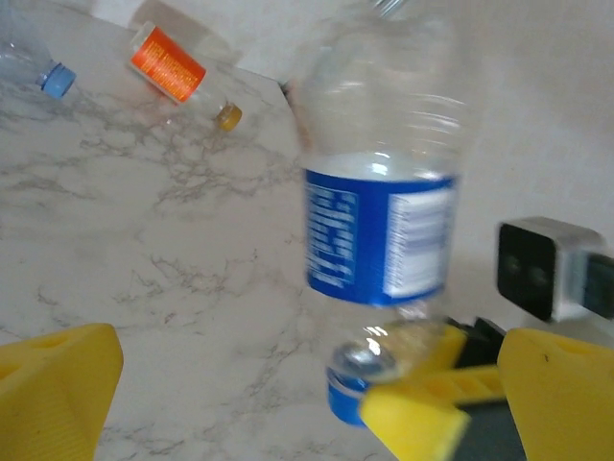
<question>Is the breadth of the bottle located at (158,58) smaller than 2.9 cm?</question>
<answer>No.</answer>
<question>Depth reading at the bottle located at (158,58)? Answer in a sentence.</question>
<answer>From where the picture was taken, the bottle located at (158,58) is about 44.4 cm away.</answer>
